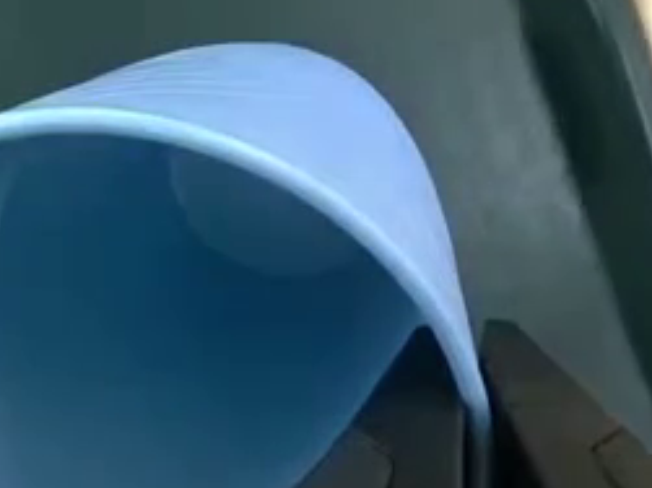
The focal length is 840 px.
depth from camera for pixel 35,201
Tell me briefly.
Looks like 0.135 meters.
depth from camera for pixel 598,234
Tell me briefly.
Looks like 0.212 meters.
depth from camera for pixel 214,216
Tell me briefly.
Looks like 0.182 meters.
